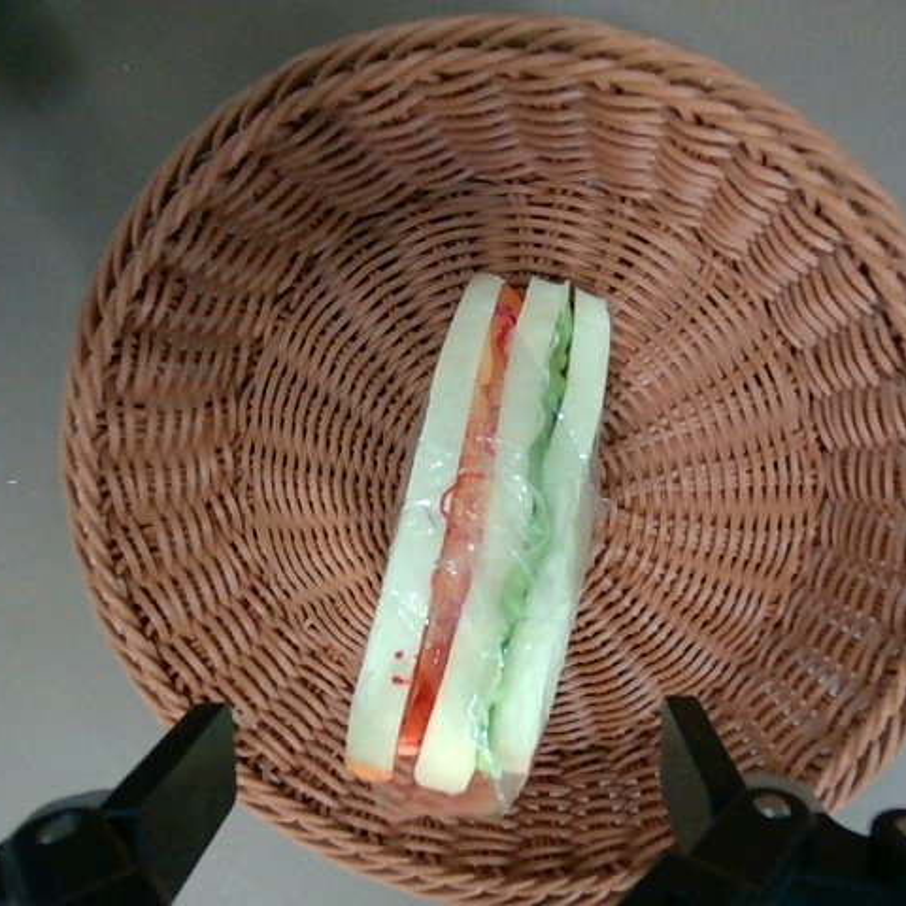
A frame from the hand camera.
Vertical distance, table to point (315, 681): 0.8 inches
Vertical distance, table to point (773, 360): 0.6 inches
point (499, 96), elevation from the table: 1.8 inches
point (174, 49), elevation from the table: 0.0 inches
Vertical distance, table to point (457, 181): 0.7 inches
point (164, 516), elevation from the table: 1.4 inches
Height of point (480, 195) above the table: 0.7 inches
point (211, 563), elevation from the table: 1.0 inches
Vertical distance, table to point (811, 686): 1.4 inches
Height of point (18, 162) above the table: 0.0 inches
